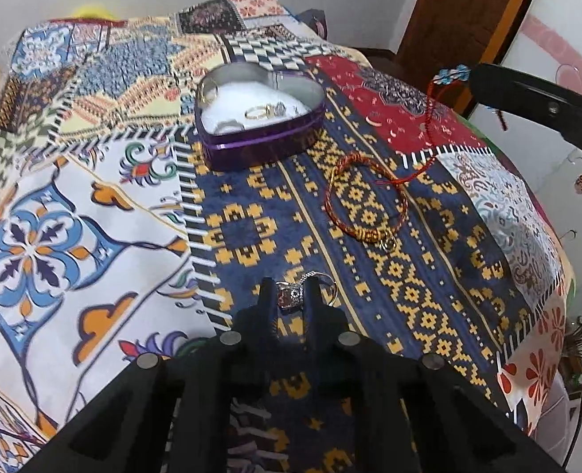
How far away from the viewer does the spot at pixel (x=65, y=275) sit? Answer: Roughly 10.1 cm.
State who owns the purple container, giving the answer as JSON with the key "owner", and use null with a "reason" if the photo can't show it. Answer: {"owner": null, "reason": "The photo can't show who owns the purple container."}
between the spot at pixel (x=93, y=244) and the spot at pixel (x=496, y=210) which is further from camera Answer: The spot at pixel (x=496, y=210).
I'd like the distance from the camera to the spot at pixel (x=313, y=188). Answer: Roughly 17.3 cm.
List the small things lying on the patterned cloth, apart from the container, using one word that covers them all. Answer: Jewelry
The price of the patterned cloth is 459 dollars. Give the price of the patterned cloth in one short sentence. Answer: The patterned cloth costs 459 dollars.
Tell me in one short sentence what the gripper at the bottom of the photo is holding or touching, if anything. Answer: The gripper's fingertips are at a small silver ring-like item with a shiny stone.
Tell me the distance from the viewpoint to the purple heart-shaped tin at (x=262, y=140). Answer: Roughly 16.4 cm.
